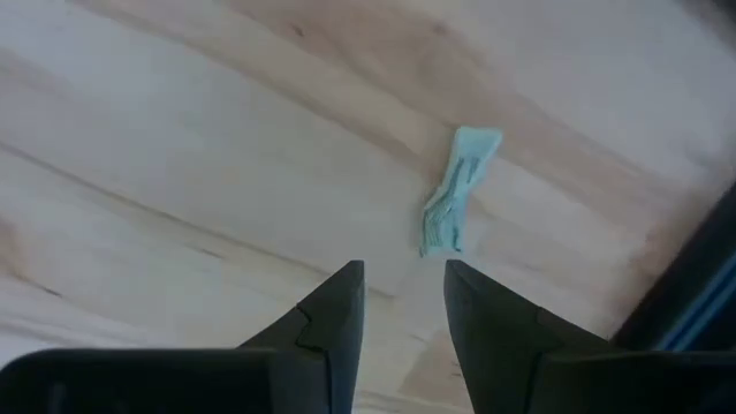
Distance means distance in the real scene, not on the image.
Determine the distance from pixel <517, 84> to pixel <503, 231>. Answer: Around 2.5 inches, point to point.
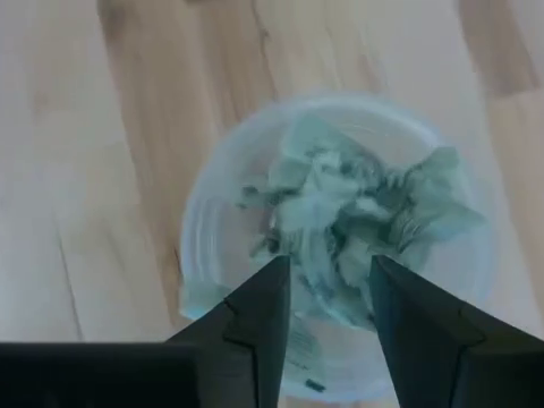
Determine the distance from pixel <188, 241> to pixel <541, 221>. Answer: Around 6.5 inches, point to point.
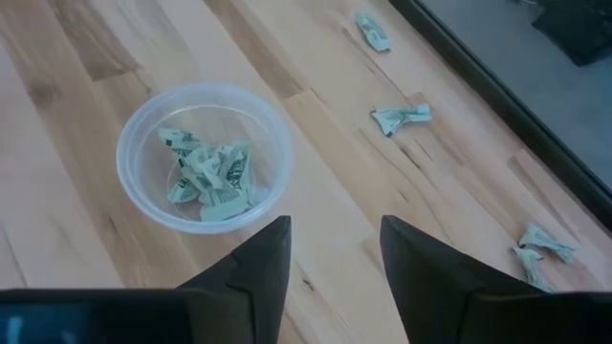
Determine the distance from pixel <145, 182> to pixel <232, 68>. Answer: Around 5.4 inches, point to point.
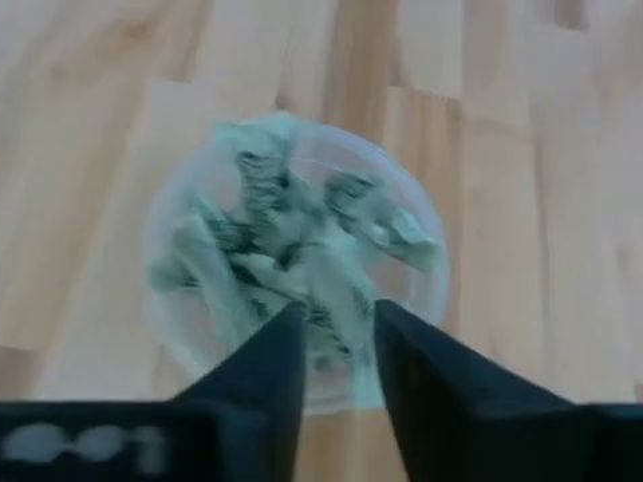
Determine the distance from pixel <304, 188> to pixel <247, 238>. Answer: Around 1.1 inches, point to point.
